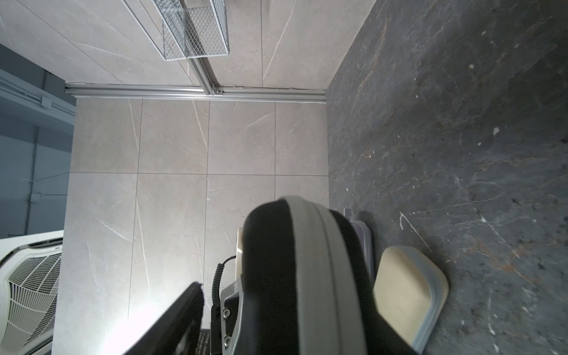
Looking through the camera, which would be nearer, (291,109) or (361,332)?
(361,332)

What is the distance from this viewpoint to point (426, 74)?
10.06 inches

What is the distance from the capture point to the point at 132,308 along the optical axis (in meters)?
0.68

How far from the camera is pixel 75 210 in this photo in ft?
2.30

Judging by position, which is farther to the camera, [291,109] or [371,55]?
[291,109]

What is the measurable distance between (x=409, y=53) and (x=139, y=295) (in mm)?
946

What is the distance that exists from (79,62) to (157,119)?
24.2cm

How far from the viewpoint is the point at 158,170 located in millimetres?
717

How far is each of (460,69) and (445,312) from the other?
253mm

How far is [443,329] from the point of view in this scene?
0.764 feet

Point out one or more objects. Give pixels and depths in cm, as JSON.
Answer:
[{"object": "shell", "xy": [405, 287], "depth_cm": 23.1}]

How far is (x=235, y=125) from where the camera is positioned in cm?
74.0

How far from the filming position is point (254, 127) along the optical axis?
0.74 meters

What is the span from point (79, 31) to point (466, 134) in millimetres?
792

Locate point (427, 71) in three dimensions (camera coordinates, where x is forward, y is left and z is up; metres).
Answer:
(0.253, -0.197, 0.127)

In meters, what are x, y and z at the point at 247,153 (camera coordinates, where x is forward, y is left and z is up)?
(0.736, 0.098, 0.084)

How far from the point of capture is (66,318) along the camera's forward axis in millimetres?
677

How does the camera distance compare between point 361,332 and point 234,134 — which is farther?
point 234,134
